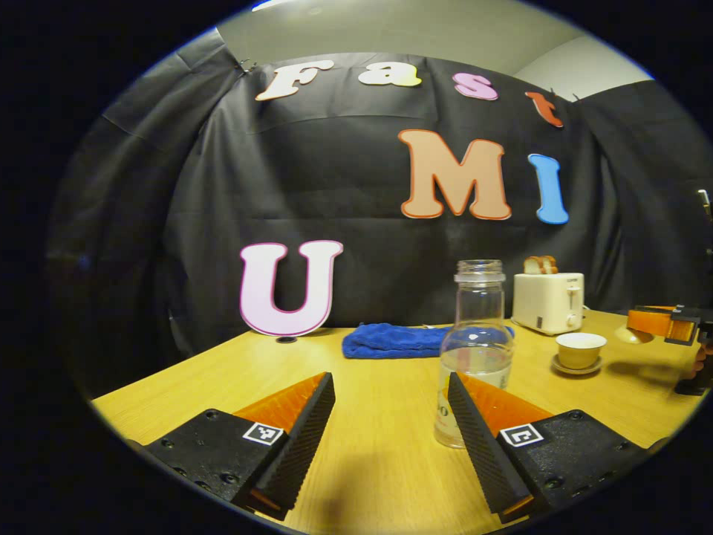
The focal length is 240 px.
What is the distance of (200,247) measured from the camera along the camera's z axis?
71.8cm

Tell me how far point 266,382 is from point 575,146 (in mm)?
1513

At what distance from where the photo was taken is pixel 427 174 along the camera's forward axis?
0.655 meters

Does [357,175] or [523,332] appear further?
[357,175]

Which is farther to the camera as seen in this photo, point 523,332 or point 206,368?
point 523,332

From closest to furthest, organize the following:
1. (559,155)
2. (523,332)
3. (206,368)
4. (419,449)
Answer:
(419,449), (206,368), (523,332), (559,155)

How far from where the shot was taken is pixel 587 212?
624 mm

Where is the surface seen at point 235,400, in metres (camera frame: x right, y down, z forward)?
(-0.194, 0.221, 0.273)

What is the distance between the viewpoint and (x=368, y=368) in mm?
419

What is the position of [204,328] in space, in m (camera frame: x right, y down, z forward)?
(-0.566, 0.243, 0.715)

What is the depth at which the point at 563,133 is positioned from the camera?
2.057 feet

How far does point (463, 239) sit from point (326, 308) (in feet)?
1.583

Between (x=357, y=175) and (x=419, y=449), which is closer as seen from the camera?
(x=419, y=449)

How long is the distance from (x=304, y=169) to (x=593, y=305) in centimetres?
130.7

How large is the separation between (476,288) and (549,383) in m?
0.304

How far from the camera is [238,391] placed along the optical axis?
304 millimetres

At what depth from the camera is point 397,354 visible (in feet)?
1.496

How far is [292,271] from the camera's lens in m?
0.746

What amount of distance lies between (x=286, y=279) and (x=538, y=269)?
77.1cm

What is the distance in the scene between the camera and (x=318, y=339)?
619 mm

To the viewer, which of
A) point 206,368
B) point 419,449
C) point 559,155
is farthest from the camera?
point 559,155

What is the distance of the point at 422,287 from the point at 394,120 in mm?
668

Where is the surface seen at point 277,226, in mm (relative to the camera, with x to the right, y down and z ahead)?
(-265, -153, 748)
